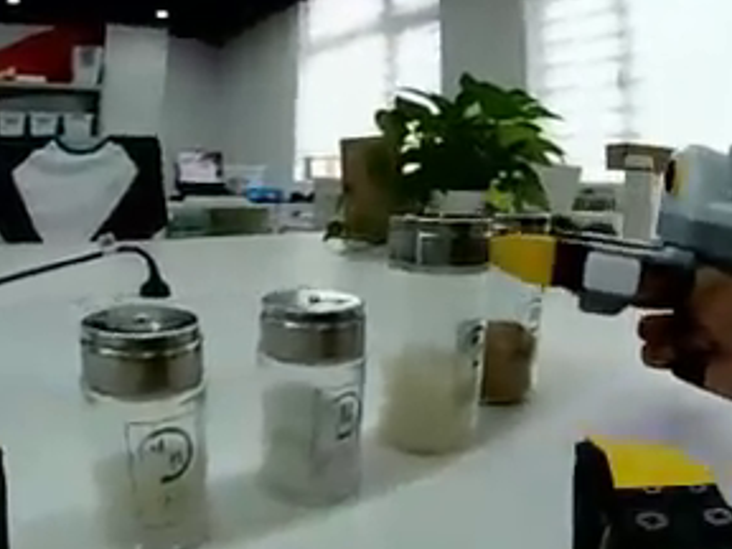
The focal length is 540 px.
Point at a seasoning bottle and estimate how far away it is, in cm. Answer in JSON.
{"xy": [438, 252], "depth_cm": 24.5}
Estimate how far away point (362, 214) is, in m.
1.22
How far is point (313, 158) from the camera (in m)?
4.28
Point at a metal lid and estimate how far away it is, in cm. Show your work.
Position in the image: (308, 324)
Edge pixels: (260, 325), (364, 325)
Size in pixels = 364 - 260 = 104 px
Actual size: about 4.2 cm
Depth = focal length * actual size / size in pixels = 540 * 4.2 / 104 = 21.8 cm
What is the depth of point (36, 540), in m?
0.16
